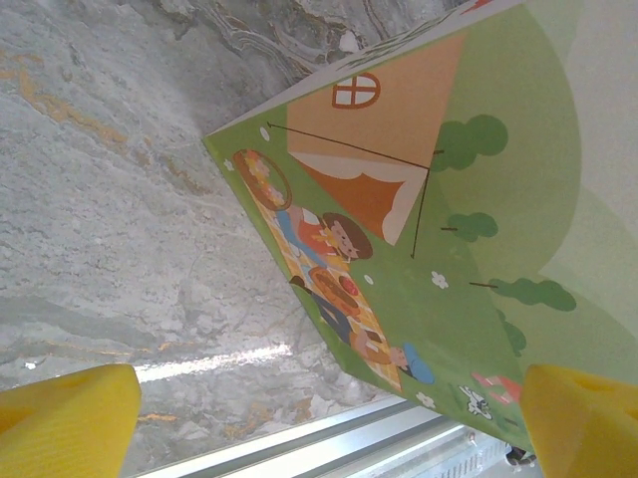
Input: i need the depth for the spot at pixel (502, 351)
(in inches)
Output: 6.2 inches
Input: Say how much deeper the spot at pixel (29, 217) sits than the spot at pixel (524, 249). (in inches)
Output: 2.5 inches
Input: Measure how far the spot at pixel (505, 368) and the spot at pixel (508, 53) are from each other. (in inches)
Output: 5.0 inches
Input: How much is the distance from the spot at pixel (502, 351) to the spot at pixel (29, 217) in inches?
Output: 8.8 inches
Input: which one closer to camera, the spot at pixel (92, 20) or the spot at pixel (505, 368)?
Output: the spot at pixel (505, 368)
